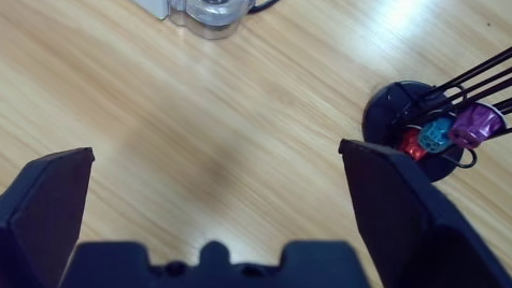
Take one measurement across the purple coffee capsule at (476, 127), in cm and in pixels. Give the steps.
Real size ≈ 2.7 cm
Edge pixels: (464, 110), (485, 140)
Size in pixels = √((485 − 464)² + (140 − 110)²) = 37 px
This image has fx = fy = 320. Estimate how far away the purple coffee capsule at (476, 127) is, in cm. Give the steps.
Distance from the camera = focal length × real size ÷ size in pixels = 320 × 2.7 ÷ 37 = 23.4 cm
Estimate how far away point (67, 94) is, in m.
0.31
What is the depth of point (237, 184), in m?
0.31
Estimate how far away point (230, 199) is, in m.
0.31
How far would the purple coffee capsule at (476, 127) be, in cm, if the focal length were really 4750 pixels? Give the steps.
Distance from the camera = focal length × real size ÷ size in pixels = 4750 × 2.7 ÷ 37 = 346.6 cm
